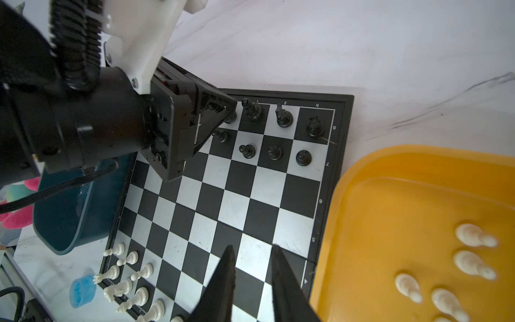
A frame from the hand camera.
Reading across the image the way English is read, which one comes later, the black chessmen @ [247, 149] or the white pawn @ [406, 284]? the white pawn
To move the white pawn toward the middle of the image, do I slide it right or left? left
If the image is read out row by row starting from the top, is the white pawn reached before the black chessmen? no
